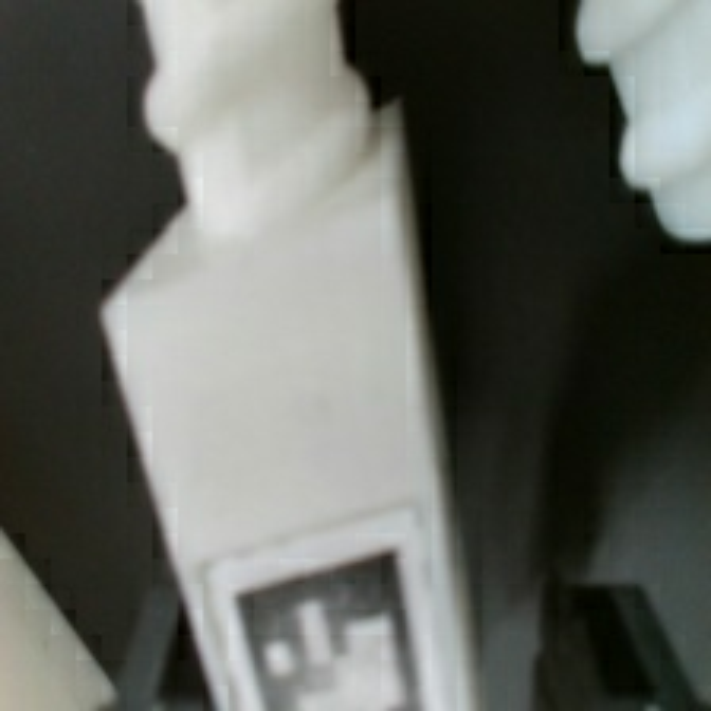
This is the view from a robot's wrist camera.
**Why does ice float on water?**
Ice floats because it is less dense than liquid water.

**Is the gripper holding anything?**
It doesn't appear to be holding anything, though the view at the bottom edge is blurry and cut off.

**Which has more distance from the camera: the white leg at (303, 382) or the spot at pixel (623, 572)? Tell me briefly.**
The spot at pixel (623, 572) is farther.

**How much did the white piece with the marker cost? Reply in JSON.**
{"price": null, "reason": "can't tell from the photo"}

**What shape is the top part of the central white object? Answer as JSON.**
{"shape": "twisted spiral, like a screw"}

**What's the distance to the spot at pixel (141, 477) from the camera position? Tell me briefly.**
Approximately 91 mm.

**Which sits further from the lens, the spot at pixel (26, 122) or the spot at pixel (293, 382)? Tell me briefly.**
The spot at pixel (26, 122) is more distant.

